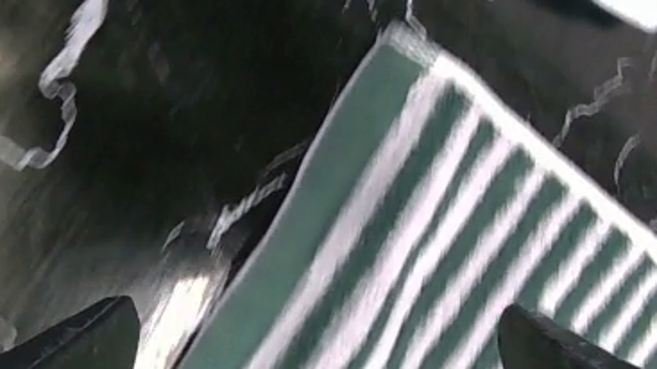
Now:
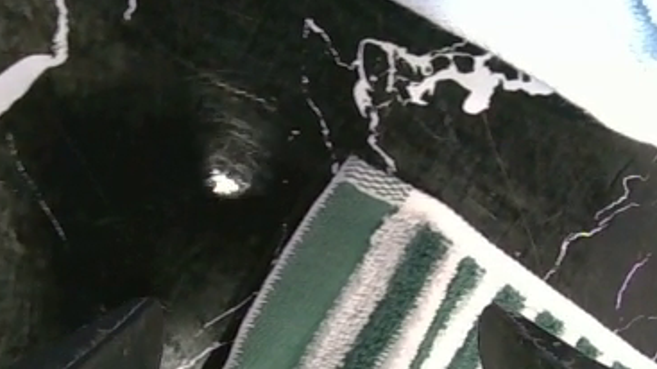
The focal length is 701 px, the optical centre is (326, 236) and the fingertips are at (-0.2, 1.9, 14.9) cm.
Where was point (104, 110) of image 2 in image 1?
out of view
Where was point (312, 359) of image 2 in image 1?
[358, 194]
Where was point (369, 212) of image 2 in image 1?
[406, 71]
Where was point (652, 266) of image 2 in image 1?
[644, 140]
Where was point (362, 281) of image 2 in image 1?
[400, 130]
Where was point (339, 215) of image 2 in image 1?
[381, 73]
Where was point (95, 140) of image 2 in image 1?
out of view
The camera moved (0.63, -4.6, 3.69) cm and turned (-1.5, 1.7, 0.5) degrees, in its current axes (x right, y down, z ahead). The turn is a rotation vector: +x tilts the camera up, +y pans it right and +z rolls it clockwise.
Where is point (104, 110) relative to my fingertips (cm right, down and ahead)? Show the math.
Match in image 1: out of view, so can't triangulate
Estimated depth ≈ 13.7 cm
Right of the camera = (x - centre x) · depth / focal length = (104 - 326) · 13.7 / 701 = -4.3 cm
Down from the camera = (y - centre y) · depth / focal length = (110 - 236) · 13.7 / 701 = -2.5 cm
From the fingertips = (right, down, depth) - fingertips = (-4.3, -2.5, 13.7) - (-0.2, 1.9, 14.9) = (-4.1, -4.4, -1.2) cm
Would the fingertips close on that exact spot? no
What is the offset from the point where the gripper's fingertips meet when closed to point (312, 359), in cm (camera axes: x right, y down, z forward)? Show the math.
Match in image 1: (358, 194)
Lens distortion: small
Without the rotation = (358, 194) rotated by (1.5, -1.7, -0.5) degrees = (337, 175)
Parallax in y = 175 - 359 = -184 px
Pixels from centre = 175 - 236 = -61 px
Depth = (focal length · move down - pixels from centre · move ahead) / parallax = (701 · (-4.6) - (-61) · 3.69) / (-184) = (-3224.6 - (-225.09)) / (-184) = -2999.51 / (-184) = 16.3 cm
Right of the camera = (x - centre x) · depth / focal length = (312 - 326) · 16.3 / 701 = -0.3 cm
Down from the camera = (y - centre y) · depth / focal length = (359 - 236) · 16.3 / 701 = 2.9 cm
From the fingertips = (right, down, depth) - fingertips = (-0.3, 2.9, 16.3) - (-0.2, 1.9, 14.9) = (-0.1, 1.0, 1.4) cm
Would the fingertips close on that exact spot? maybe
